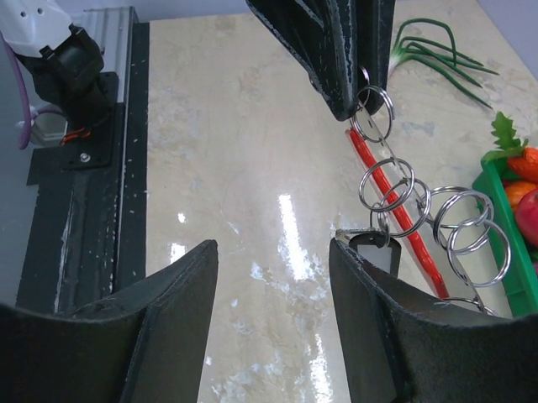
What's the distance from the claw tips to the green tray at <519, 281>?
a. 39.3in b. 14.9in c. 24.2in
b.
